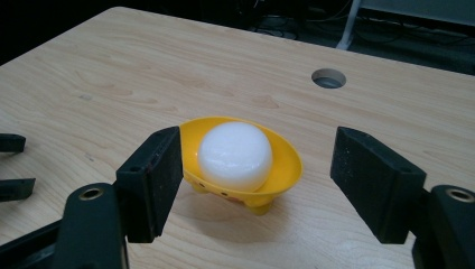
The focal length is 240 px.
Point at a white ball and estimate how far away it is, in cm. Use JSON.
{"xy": [234, 152], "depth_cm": 20.4}
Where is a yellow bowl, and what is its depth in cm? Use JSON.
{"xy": [287, 167], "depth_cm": 21.8}
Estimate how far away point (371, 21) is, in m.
1.834
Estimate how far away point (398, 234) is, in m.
0.073
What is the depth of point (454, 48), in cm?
155.2
